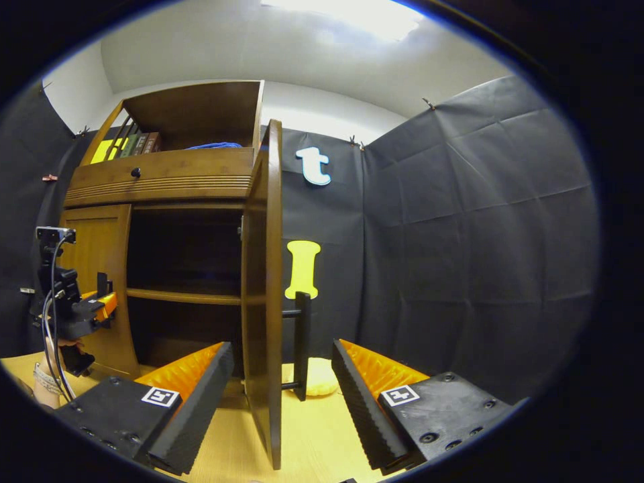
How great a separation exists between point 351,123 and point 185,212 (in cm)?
171.4

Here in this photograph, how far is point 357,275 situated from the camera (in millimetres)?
1211

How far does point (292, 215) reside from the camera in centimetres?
114.1

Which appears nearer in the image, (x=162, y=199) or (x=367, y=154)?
(x=162, y=199)

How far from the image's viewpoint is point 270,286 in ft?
0.44

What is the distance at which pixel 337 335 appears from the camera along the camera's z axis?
43.88 inches

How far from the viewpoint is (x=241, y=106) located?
73.3 centimetres

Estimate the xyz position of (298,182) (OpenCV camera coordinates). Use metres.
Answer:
(-0.124, -0.386, 1.203)

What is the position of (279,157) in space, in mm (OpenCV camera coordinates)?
(-31, -75, 155)

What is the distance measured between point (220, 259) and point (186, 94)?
83.8 centimetres

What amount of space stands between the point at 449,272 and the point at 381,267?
400 mm

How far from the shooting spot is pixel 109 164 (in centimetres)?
34.3

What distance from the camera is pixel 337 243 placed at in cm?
120.5

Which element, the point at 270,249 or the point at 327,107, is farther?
the point at 327,107

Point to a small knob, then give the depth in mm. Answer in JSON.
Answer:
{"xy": [135, 174], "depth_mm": 359}

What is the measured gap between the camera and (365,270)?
1.21 m

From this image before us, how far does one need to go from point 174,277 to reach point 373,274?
98.4 cm

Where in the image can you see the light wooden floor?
(312, 436)

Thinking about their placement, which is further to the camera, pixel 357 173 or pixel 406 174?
pixel 357 173
